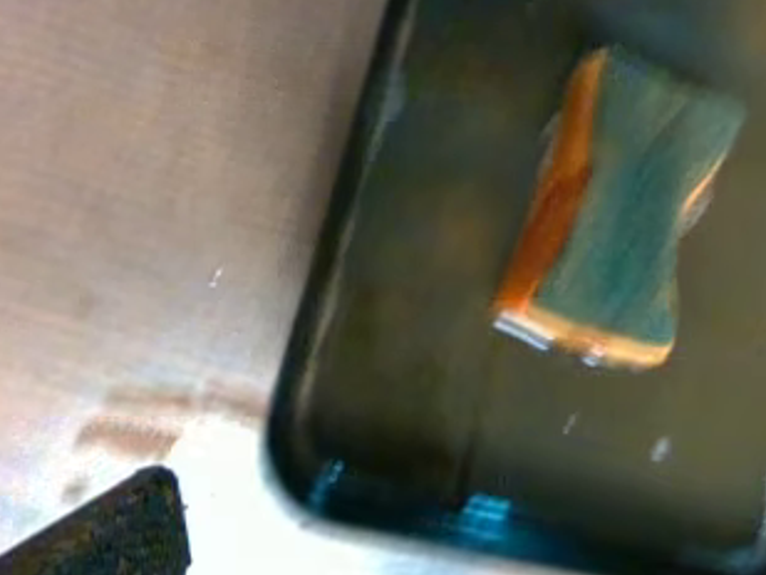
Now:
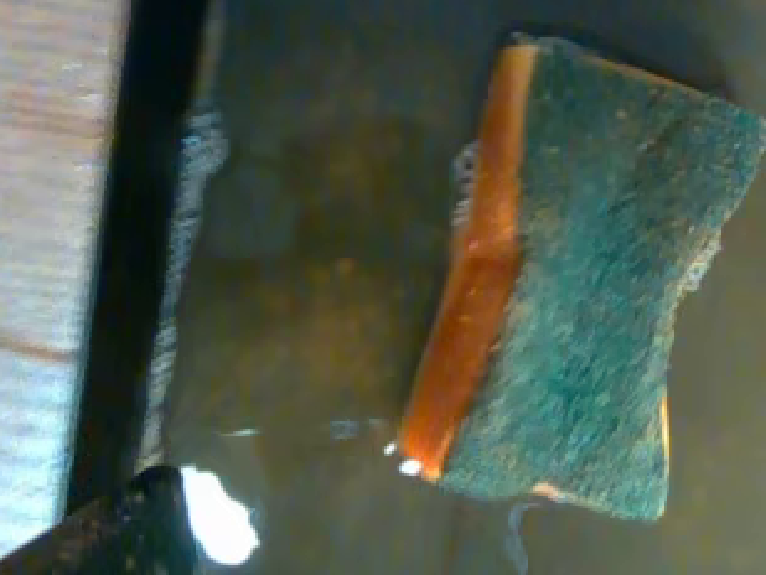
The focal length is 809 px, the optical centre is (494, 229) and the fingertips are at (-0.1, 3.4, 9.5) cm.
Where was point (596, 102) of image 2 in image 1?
[641, 85]
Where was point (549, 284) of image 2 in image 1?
[604, 195]
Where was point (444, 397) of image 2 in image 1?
[532, 264]
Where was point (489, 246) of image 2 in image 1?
[566, 172]
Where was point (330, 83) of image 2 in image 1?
[472, 67]
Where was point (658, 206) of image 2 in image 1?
[674, 156]
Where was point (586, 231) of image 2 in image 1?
[629, 165]
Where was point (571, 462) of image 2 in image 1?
[612, 309]
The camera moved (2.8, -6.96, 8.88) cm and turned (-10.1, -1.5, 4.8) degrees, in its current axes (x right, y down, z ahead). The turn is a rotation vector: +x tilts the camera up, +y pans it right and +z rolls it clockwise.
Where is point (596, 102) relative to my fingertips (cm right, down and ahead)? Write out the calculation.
In image 1: (641, 85)
Lens distortion: small
With the camera's turn undone = (641, 85) rotated by (10.1, 1.5, -4.8) degrees = (652, -83)
Disparity in y = -83 − 102 = -185 px
Pixels from centre = -83 − 229 = -312 px
Depth = (focal length × move down − pixels from centre × move ahead) ÷ disparity = (809 × (-6.96) − (-312) × 8.88) ÷ (-185) = (-5630.64 − (-2770.56)) ÷ (-185) = -2860.08 ÷ (-185) = 15.5 cm
Right of the camera = (x − centre x) × depth ÷ focal length = (596 − 494) × 15.5 ÷ 809 = 2.0 cm
Down from the camera = (y − centre y) × depth ÷ focal length = (102 − 229) × 15.5 ÷ 809 = -2.4 cm
Offset = (right, down, depth) − fingertips = (2.0, -2.4, 15.5) − (-0.1, 3.4, 9.5) = (2.1, -5.8, 6.0) cm
Is that point where the fingertips would close? no
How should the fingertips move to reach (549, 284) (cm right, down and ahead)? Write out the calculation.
In image 1: (604, 195)
Lens distortion: small
With the camera's turn undone = (604, 195) rotated by (10.1, 1.5, -4.8) degrees = (619, 39)
Disparity in y = 39 − 284 = -245 px
Pixels from centre = 39 − 229 = -190 px
Depth = (focal length × move down − pixels from centre × move ahead) ÷ disparity = (809 × (-6.96) − (-190) × 8.88) ÷ (-245) = (-5630.64 − (-1687.2)) ÷ (-245) = -3943.44 ÷ (-245) = 16.1 cm
Right of the camera = (x − centre x) × depth ÷ focal length = (549 − 494) × 16.1 ÷ 809 = 1.1 cm
Down from the camera = (y − centre y) × depth ÷ focal length = (284 − 229) × 16.1 ÷ 809 = 1.1 cm
Offset = (right, down, depth) − fingertips = (1.1, 1.1, 16.1) − (-0.1, 3.4, 9.5) = (1.2, -2.3, 6.6) cm
Is that point where the fingertips would close? no
